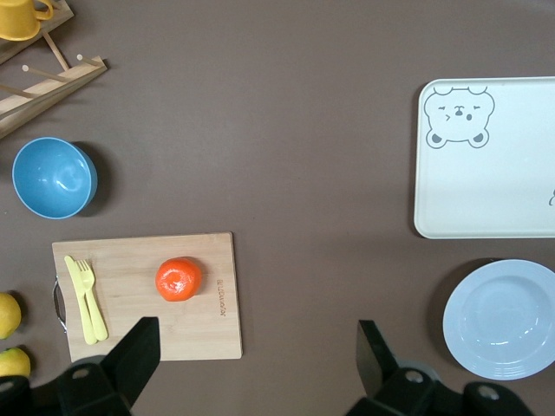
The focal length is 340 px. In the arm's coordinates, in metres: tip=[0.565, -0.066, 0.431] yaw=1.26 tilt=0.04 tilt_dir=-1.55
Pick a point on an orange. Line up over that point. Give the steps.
Orange: pixel (178, 275)
Going straight down, the gripper lands at: (284, 221)
Error right in the image: about -0.173 m
Error up in the image: about -0.076 m
Image right, in the arm's axes = (cos(yaw), sin(yaw)) = (cos(1.26), sin(1.26)) = (0.306, 0.952)
Image up, in the arm's axes = (-sin(yaw), cos(yaw)) = (-0.952, 0.306)
Move = error right * image right + error up * image up = -0.173 * (0.306, 0.952) + (-0.076) * (-0.952, 0.306) = (0.019, -0.188) m
New position = tip + move = (0.565, -0.066) + (0.019, -0.188) = (0.584, -0.254) m
Distance to move = sqrt(0.019^2 + (-0.188)^2) = 0.189 m
Lined up before moving (within 0.02 m)? 0.189 >= 0.02, so no
